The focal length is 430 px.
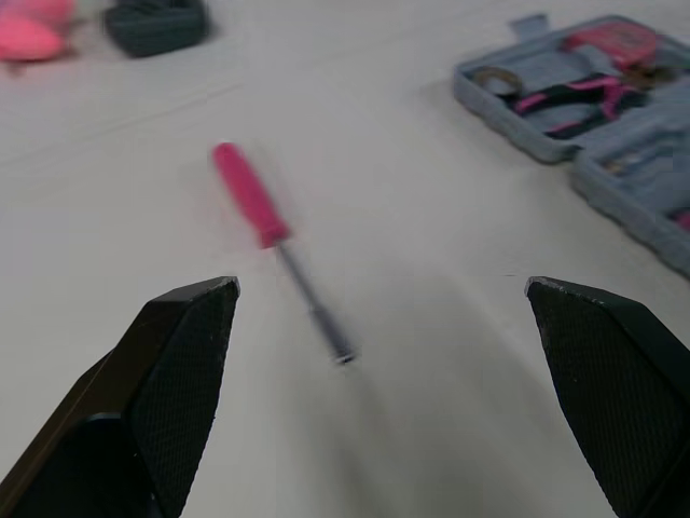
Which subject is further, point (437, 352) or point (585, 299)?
point (437, 352)

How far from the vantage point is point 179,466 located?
0.068 metres

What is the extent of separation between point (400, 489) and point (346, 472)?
2.3cm

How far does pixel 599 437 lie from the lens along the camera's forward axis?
7.4 centimetres

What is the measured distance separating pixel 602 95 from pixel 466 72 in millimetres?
105

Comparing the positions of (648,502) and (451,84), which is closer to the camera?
(648,502)

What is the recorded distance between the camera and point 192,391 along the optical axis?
73 millimetres

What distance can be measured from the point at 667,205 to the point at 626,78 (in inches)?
5.46

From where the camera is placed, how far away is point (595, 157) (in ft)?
0.905

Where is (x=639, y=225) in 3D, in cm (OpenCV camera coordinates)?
(16.8, -1.9, 24.4)

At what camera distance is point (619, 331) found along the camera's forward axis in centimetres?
7.0

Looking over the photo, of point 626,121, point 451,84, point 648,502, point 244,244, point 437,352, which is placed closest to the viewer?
point 648,502

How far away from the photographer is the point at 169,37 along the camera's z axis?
0.389m

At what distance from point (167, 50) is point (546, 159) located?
0.348 m

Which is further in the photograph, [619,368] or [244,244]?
[244,244]

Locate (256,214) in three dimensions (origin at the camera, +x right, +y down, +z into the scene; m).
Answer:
(-0.055, -0.026, 0.250)

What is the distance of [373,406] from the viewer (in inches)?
7.53

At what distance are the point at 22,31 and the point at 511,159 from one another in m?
0.423

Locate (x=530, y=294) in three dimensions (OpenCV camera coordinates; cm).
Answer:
(4.5, 0.9, 10.6)

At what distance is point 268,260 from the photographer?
242 millimetres

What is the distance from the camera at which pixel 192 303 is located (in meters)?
0.074

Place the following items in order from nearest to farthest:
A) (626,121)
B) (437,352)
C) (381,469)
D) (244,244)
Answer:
(381,469) → (437,352) → (244,244) → (626,121)
